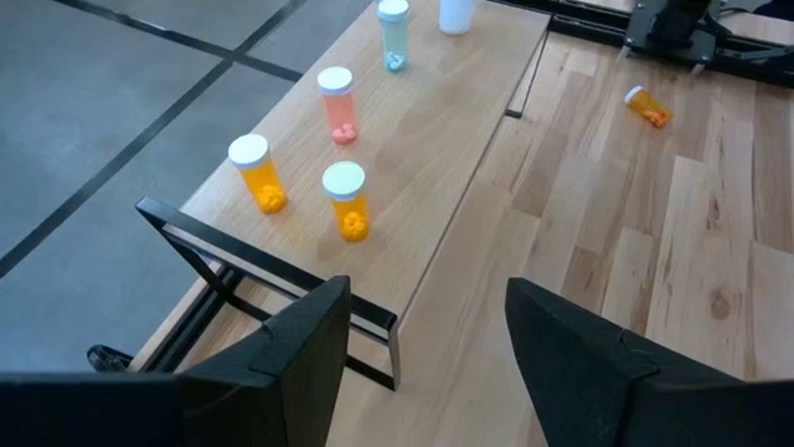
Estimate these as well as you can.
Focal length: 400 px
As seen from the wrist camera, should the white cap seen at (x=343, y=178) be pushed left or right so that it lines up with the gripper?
right
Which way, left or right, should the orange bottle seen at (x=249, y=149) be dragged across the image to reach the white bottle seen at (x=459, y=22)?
right
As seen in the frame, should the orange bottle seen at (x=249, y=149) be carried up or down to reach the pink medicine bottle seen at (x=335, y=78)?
up
